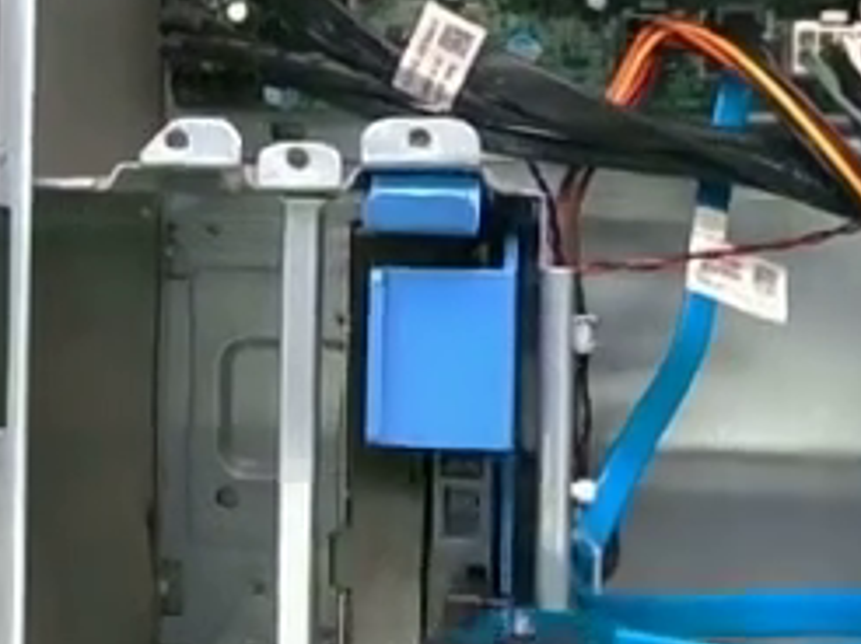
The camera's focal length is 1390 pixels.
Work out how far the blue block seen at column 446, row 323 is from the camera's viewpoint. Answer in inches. The blue block seen at column 446, row 323 sits about 7.9 inches away.
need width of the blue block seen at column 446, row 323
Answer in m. It measures about 0.022 meters.
